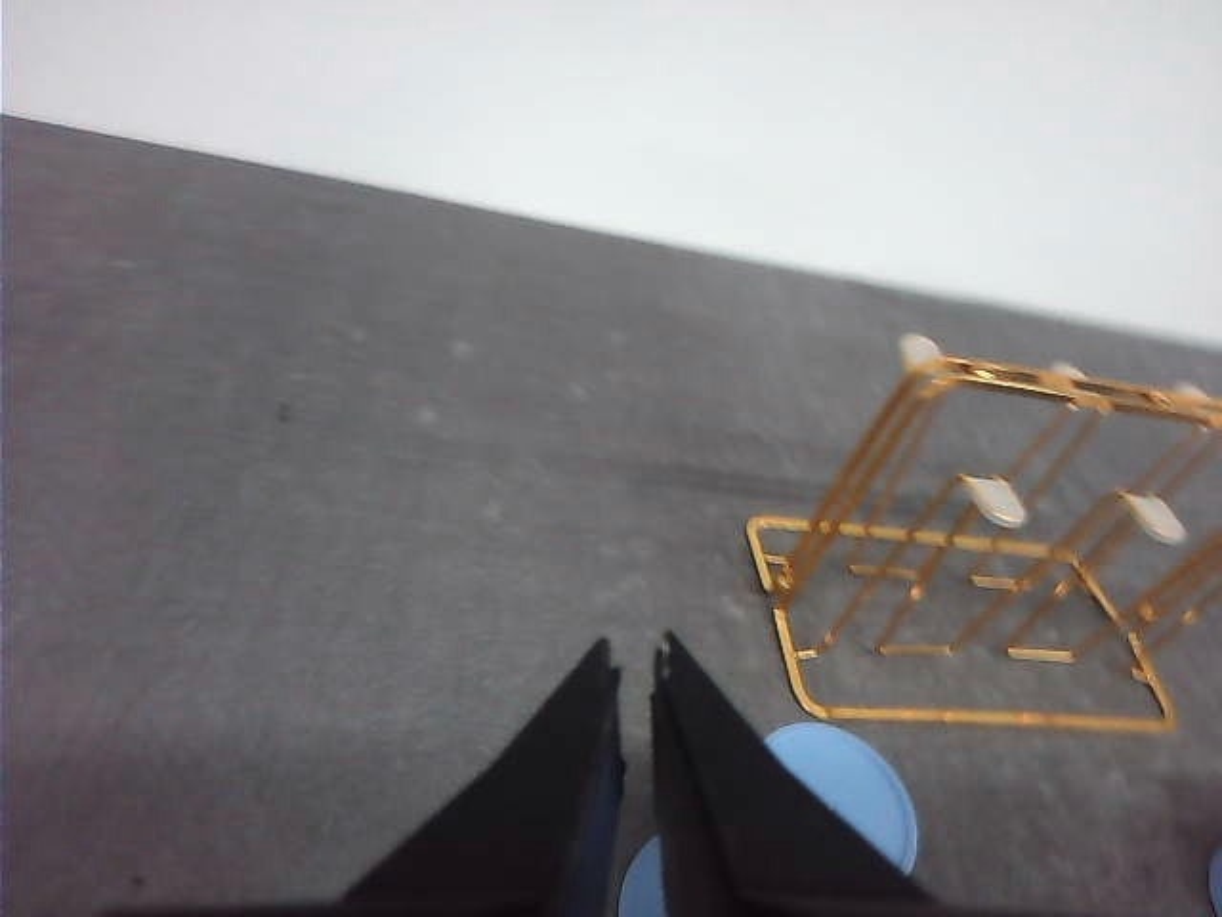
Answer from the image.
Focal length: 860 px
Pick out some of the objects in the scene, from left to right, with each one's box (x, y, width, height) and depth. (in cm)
1. blue round coaster: [619, 722, 299, 195], 28.3 cm
2. gold metal wire rack: [747, 334, 475, 398], 53.2 cm

